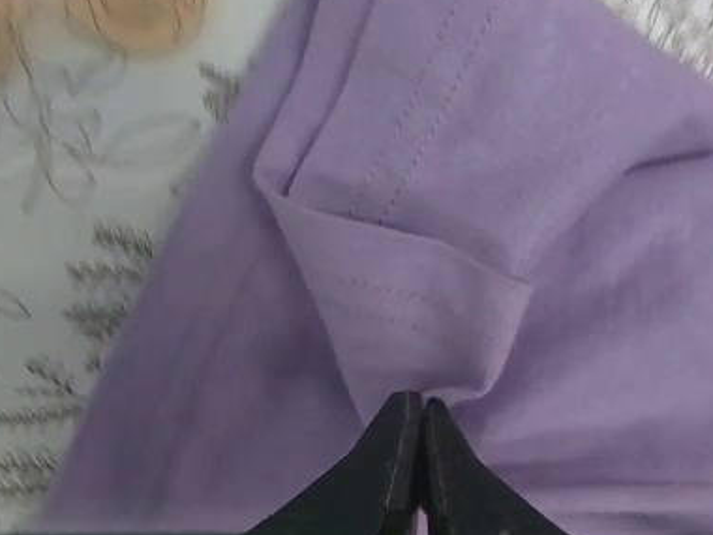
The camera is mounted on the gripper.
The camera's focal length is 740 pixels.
Let me check the distance from the surface at (638, 475) to the surface at (188, 353). [inches] No need to be exact.
The surface at (188, 353) lies at a distance from the surface at (638, 475) of about 5 inches.
What's the z-distance of the surface at (25, 321) from the camera in inches? No need to be exact.
The estimated depth of the surface at (25, 321) from the camera is 7 inches.
Depth to the surface at (29, 303), please. [inches] No need to be exact.
The distance from the camera to the surface at (29, 303) is 7 inches.
Estimate the real-world distance between the surface at (156, 38) and the surface at (87, 351). [inches] No need to be exact.
Going straight from the surface at (156, 38) to the surface at (87, 351) covers 3 inches.
How far away from the viewer does the surface at (156, 38) sit in inches? No need to be exact.
From the lens, the surface at (156, 38) is about 6 inches away.
